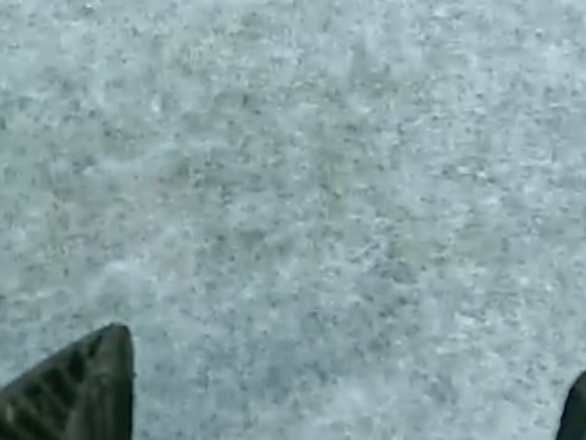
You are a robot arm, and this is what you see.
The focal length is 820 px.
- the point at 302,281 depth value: 6.4 inches
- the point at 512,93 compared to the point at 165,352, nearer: The point at 165,352
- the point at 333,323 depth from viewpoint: 6.3 inches
